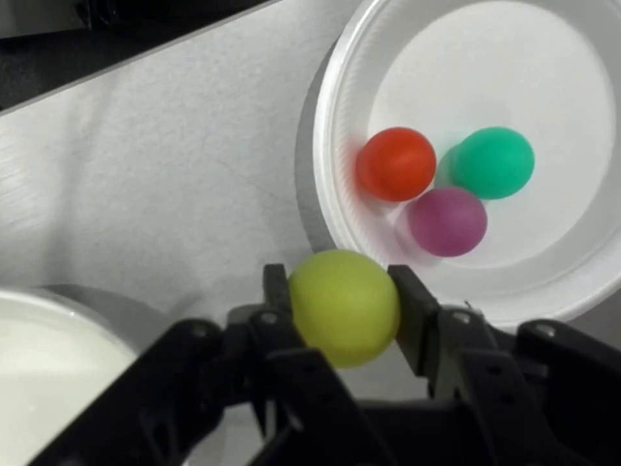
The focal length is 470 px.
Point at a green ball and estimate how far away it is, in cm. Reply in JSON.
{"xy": [493, 162], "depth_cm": 24.6}
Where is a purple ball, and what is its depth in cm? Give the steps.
Location: (447, 222)
Edge pixels: (431, 189), (464, 254)
Apparent span = √((464 − 431)² + (254 − 189)²) = 73 px
True span ≈ 3.8 cm
Depth = focal length × true span ÷ apparent span = 470 × 3.8 ÷ 73 = 24.5 cm
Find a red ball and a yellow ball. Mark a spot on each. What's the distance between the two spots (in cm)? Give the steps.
Red ball: pixel (396, 164), depth ≈ 23.8 cm
Yellow ball: pixel (345, 317), depth ≈ 14.7 cm
Gap in the image plane ≈ 7.6 cm
Depth gap = 23.8 − 14.7 = 9.1 cm
Total distance = √(gap in the image plane² + depth gap²) = √(7.6² + 9.1²) = 11.9 cm
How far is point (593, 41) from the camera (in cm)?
27.3
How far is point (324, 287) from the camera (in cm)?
15.1
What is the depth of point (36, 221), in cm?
26.0
